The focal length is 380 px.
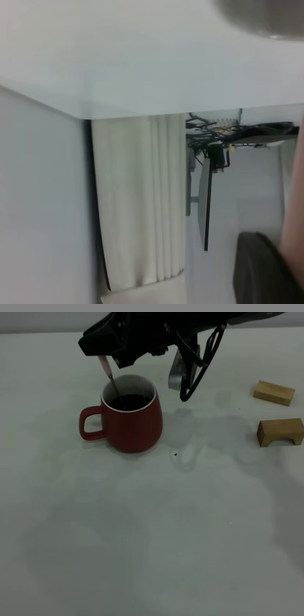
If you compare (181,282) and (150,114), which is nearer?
(150,114)

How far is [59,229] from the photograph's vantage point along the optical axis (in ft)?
1.90

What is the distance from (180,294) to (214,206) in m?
1.90

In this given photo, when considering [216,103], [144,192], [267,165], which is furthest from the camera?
[267,165]

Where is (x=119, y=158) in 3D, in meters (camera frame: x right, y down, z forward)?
(-0.060, 0.012, 0.707)

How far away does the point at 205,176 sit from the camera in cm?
193.6

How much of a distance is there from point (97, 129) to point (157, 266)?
29.4 centimetres

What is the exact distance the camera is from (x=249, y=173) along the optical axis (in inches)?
104.66

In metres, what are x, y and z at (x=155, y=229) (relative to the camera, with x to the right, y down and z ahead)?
(0.008, 0.148, 0.739)

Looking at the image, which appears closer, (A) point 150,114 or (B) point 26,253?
(B) point 26,253

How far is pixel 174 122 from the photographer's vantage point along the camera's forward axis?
0.73 m

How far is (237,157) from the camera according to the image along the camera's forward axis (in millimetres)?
2661

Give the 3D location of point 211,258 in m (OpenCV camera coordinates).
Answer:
(0.402, 0.728, 2.659)

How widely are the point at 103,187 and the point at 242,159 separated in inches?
81.39

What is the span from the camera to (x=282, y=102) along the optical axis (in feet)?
1.97

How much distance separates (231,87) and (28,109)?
260 mm

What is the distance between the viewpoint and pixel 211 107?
2.015ft

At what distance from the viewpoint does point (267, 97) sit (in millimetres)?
561

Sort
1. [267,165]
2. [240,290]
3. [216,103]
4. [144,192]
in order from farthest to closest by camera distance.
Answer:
[267,165]
[144,192]
[216,103]
[240,290]

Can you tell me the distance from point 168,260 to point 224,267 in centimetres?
201.8

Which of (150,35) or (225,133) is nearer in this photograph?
(150,35)

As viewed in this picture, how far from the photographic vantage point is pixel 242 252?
121 millimetres

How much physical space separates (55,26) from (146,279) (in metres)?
0.59
